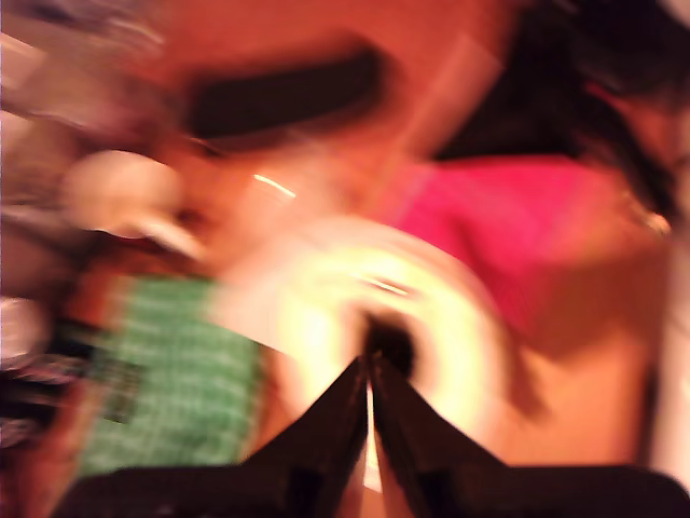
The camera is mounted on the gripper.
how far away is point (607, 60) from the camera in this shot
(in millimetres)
224 mm.
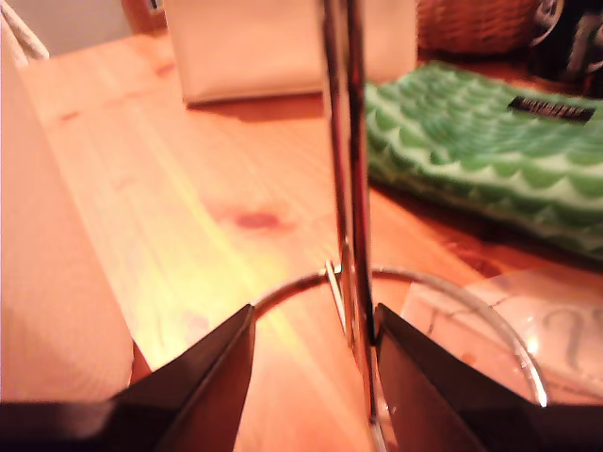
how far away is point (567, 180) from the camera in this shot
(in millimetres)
189 mm.
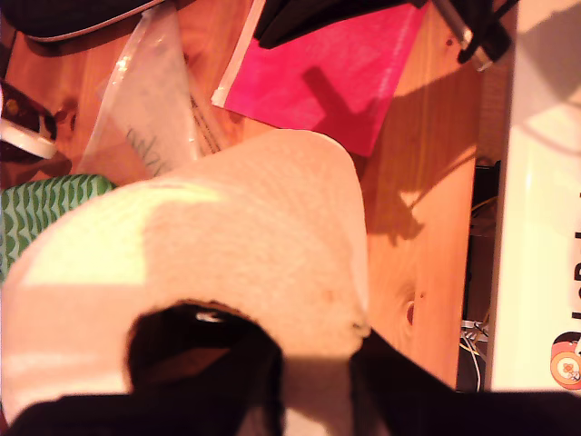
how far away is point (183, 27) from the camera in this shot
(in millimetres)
438 mm.
